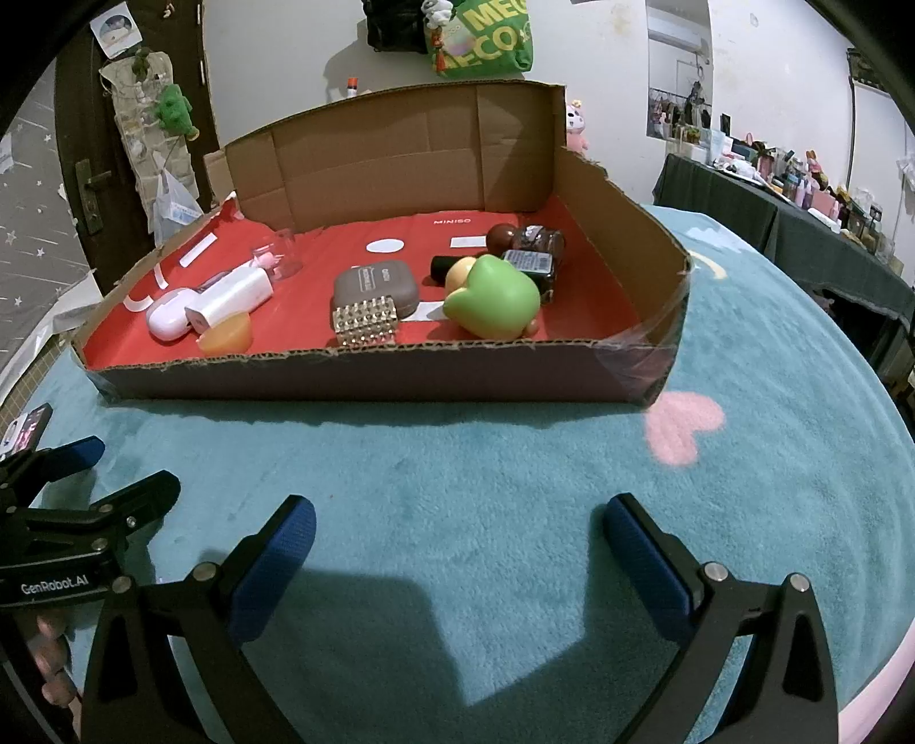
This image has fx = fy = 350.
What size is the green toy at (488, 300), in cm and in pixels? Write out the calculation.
Physical size: about 3.8 cm
Edge pixels: (469, 332), (511, 264)
Size in pixels = sqrt((511 - 469)^2 + (332 - 264)^2) = 80 px
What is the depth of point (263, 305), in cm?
22.1
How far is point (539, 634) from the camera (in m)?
0.08
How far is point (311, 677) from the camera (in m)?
0.07
